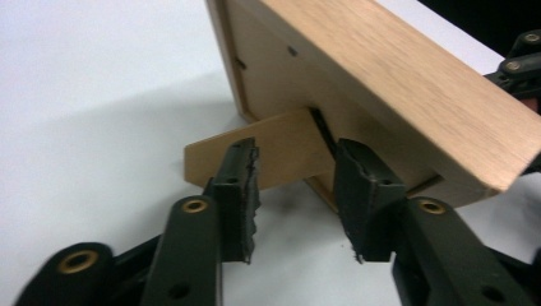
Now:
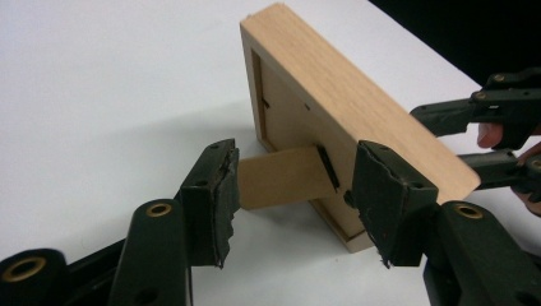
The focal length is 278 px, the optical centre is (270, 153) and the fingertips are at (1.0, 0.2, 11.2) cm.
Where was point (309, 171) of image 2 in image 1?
[301, 142]
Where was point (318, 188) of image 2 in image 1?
[314, 162]
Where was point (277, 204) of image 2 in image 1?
[267, 187]
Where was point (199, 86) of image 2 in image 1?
[165, 56]
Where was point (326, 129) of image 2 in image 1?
[320, 80]
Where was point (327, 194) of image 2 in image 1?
[325, 169]
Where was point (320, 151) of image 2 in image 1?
[314, 113]
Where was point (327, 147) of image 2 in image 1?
[322, 107]
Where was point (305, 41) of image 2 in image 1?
out of view
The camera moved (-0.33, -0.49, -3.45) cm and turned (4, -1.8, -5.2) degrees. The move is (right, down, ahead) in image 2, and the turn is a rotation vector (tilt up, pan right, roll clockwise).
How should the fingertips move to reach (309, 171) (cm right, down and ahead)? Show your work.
In image 1: (301, 142)
Lens distortion: small
Corrected for the turn = (301, 142) rotated by (-4, 1.8, 5.2) degrees = (310, 165)
Disparity in y = 165 − 171 = -6 px, too small to triangulate
Depth ≈ 15.7 cm
Right of the camera = (x − centre x) × depth ÷ focal length = (309 − 270) × 15.7 ÷ 278 = 2.2 cm
Down from the camera = (y − centre y) × depth ÷ focal length = (171 − 153) × 15.7 ÷ 278 = 1.0 cm
From the fingertips = (right, down, depth) − fingertips = (2.2, 1.0, 15.7) − (1.0, 0.2, 11.2) = (1.2, 0.8, 4.5) cm
Would the fingertips close on that exact spot? no
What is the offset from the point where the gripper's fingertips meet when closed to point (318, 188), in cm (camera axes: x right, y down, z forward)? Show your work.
In image 1: (314, 162)
Lens distortion: small
Corrected for the turn = (314, 162) rotated by (-4, 1.8, 5.2) degrees = (321, 186)
Disparity in x = 321 − 318 = 3 px, too small to triangulate
Depth ≈ 15.9 cm
Right of the camera = (x − centre x) × depth ÷ focal length = (318 − 270) × 15.9 ÷ 278 = 2.7 cm
Down from the camera = (y − centre y) × depth ÷ focal length = (188 − 153) × 15.9 ÷ 278 = 2.0 cm
From the fingertips = (right, down, depth) − fingertips = (2.7, 2.0, 15.9) − (1.0, 0.2, 11.2) = (1.7, 1.8, 4.7) cm
Would the fingertips close on that exact spot? no
